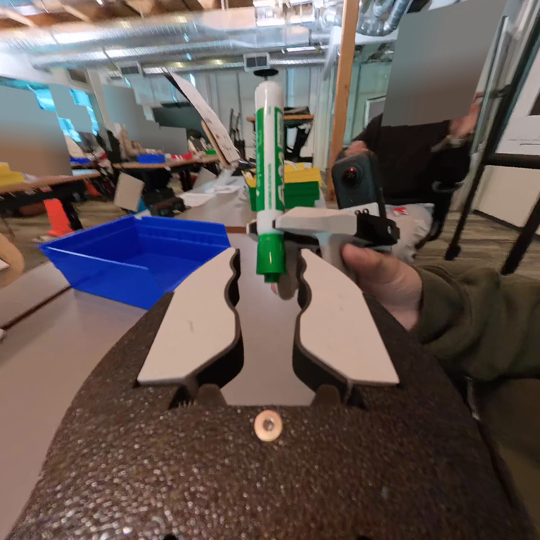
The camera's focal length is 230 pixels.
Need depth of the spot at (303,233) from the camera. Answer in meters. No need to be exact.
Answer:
0.14 m
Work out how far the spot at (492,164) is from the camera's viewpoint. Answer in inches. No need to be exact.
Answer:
20 in
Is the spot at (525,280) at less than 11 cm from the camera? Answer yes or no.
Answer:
no
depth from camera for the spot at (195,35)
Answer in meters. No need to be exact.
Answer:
4.55 m
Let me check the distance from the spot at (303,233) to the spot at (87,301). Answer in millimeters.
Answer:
490 mm
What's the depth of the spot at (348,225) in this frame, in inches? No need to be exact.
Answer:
6 in
